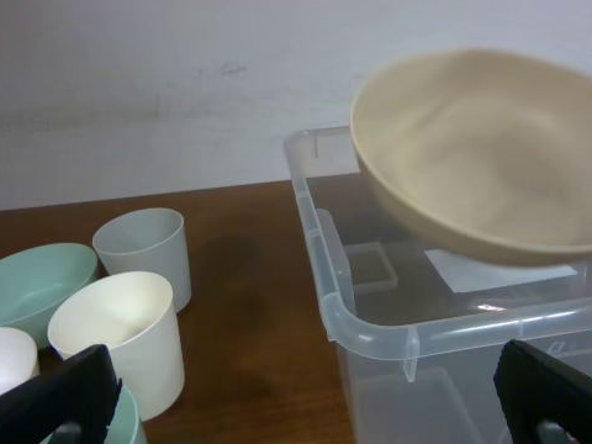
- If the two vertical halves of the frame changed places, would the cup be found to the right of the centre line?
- yes
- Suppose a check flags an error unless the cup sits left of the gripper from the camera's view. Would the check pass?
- yes
